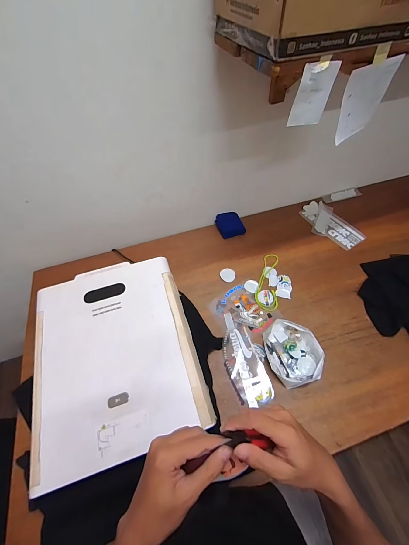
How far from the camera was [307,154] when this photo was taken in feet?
3.31

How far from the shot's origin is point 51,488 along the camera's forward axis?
0.49 metres

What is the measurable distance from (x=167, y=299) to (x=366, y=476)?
1421 millimetres

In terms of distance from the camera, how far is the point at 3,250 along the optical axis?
1453mm

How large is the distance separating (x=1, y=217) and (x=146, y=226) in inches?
38.36

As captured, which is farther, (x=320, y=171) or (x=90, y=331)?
(x=320, y=171)

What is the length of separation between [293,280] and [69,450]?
84.2cm

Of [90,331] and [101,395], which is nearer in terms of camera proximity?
[101,395]

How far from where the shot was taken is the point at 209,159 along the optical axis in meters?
0.95

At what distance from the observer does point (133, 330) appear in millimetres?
663

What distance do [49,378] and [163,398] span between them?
28.8 centimetres

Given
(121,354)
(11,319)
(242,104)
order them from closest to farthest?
1. (121,354)
2. (242,104)
3. (11,319)

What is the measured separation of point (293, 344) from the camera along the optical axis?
2.549 feet

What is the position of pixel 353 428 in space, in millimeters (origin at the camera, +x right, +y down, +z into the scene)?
(420, 438, 678)

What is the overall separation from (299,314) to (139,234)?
731mm

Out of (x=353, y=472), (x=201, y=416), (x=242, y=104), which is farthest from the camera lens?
(x=353, y=472)

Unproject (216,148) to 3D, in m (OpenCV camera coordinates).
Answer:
(0.048, -0.481, 0.935)

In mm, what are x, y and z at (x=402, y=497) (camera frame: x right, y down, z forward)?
(959, 1091, 1171)

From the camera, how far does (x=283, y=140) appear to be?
3.077 ft

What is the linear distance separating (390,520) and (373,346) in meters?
1.04

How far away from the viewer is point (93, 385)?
59.2cm

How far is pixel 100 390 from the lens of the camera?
585 millimetres
